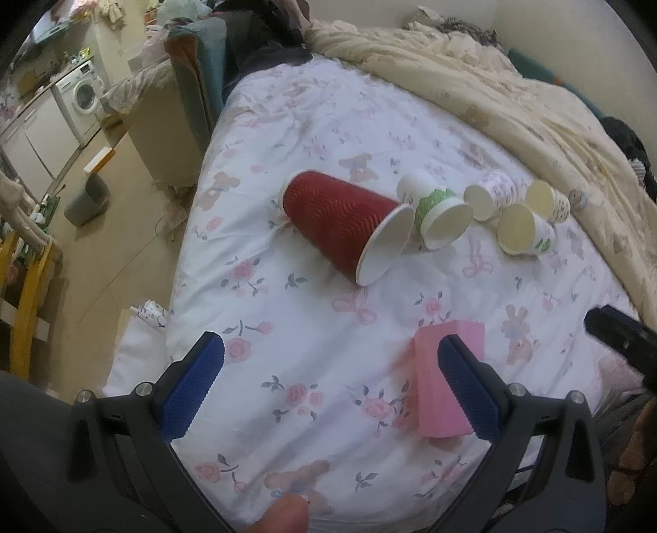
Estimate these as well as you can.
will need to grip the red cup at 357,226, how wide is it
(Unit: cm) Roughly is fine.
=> Width-wise, the red cup at 357,226 comes in at 7 cm.
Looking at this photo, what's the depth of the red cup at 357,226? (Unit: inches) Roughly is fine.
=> The red cup at 357,226 appears at a camera distance of 8 in.
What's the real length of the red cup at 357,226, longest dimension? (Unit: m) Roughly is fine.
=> The true length of the red cup at 357,226, not its pixel size, is 0.14 m.
